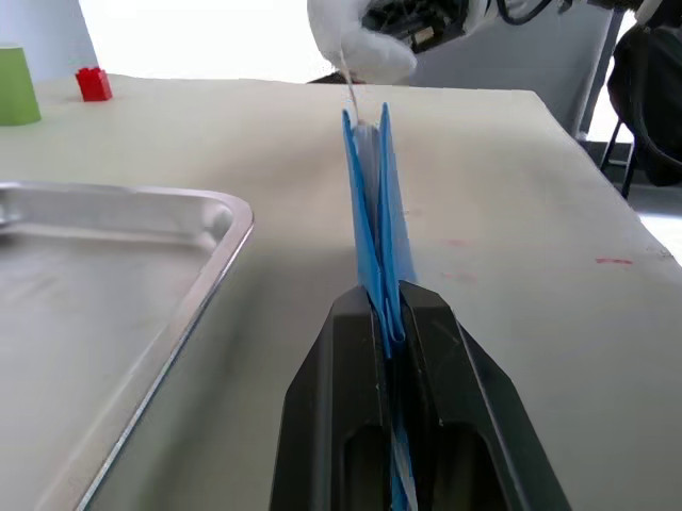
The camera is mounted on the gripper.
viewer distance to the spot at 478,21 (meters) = 0.272
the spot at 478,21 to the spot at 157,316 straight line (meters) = 0.266
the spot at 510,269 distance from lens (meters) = 0.234
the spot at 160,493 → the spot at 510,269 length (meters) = 0.196
